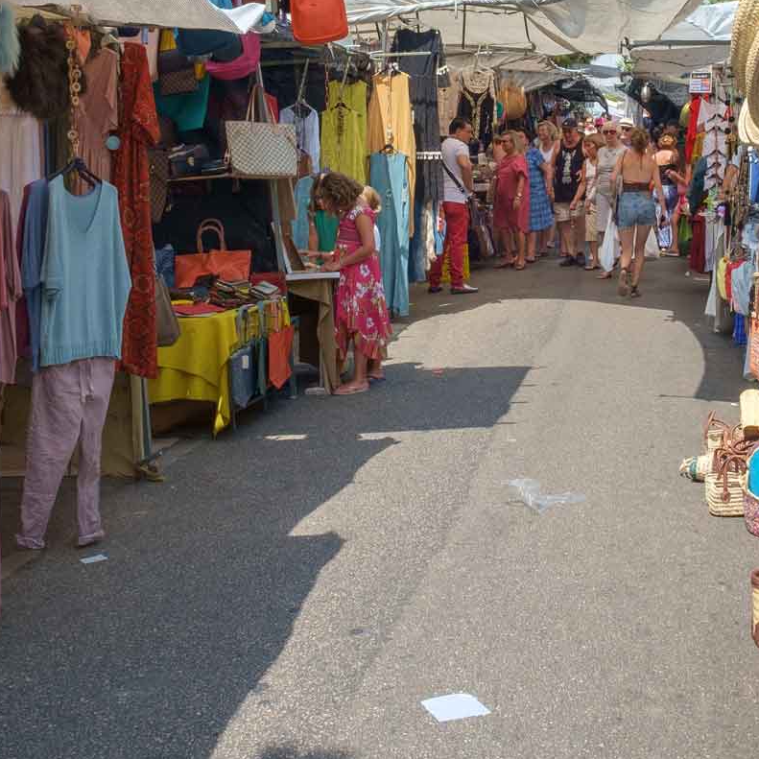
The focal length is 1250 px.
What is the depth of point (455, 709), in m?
4.15
